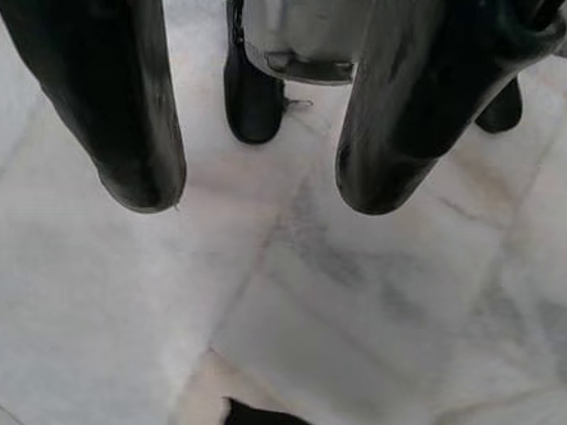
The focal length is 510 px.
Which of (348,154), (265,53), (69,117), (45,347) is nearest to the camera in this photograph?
(69,117)

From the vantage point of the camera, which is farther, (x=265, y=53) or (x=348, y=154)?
(x=265, y=53)

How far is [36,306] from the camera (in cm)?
58.3

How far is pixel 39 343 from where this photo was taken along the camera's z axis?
22.94 inches

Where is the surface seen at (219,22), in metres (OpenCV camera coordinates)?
(-0.077, -0.226, 0.612)

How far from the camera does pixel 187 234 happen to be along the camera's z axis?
60.9 centimetres

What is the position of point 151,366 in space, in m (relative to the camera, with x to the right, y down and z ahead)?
(-0.159, 0.186, 0.601)

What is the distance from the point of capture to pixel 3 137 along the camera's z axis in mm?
580

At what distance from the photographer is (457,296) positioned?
65.9cm

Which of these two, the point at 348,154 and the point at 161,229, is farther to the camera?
the point at 161,229

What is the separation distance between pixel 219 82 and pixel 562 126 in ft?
1.443

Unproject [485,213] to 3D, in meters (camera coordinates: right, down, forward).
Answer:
(0.255, 0.001, 0.665)

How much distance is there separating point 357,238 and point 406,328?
13.0 centimetres

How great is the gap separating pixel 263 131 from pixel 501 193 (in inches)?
12.37

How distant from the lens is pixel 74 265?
1.937 ft

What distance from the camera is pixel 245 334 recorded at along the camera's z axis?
618 mm

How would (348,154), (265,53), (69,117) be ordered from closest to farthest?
1. (69,117)
2. (348,154)
3. (265,53)

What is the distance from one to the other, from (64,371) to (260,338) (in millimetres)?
238

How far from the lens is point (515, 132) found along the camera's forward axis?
67.0 cm

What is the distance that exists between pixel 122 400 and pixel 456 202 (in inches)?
18.83

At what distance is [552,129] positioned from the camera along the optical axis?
67.8 cm

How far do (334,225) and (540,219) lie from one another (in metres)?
0.270
